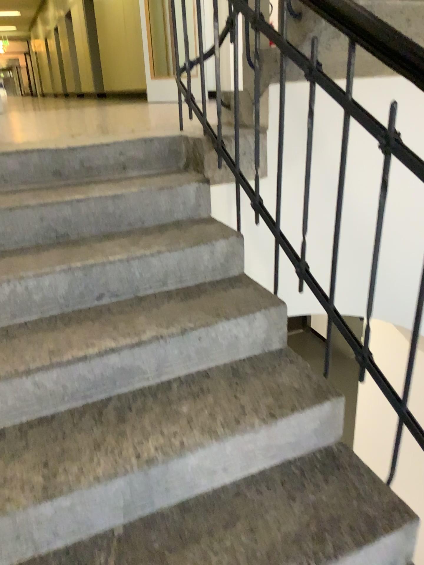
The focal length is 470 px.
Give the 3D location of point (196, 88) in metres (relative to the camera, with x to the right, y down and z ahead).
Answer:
(-0.06, -0.80, 1.98)

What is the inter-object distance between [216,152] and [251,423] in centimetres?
107

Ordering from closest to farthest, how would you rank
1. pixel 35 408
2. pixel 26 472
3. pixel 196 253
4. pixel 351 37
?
pixel 351 37 → pixel 26 472 → pixel 35 408 → pixel 196 253

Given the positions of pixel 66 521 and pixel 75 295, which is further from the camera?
pixel 75 295

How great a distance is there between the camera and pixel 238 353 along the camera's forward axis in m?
1.46

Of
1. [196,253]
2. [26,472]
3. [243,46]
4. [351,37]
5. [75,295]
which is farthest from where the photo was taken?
[243,46]

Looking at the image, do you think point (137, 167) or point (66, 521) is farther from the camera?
point (137, 167)

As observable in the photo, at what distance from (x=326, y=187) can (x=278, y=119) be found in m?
0.47

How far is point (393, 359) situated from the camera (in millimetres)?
3859

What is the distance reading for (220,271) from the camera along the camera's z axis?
1702 mm

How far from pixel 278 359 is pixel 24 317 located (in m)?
0.81

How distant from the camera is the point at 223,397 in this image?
1.33m

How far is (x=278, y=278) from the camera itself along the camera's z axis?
2273mm

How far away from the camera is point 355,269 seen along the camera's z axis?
254 centimetres

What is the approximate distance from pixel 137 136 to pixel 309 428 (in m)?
1.46

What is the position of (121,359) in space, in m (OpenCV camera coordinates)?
(-0.25, 0.23, 1.32)

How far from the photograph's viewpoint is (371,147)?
7.48 ft

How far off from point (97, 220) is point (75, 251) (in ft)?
0.58

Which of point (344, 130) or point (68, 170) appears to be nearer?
point (344, 130)

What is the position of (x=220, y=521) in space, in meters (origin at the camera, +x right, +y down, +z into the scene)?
(0.02, 0.59, 1.13)

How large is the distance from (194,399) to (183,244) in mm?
568

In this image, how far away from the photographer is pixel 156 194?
6.02 feet

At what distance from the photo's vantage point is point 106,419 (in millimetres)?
1257
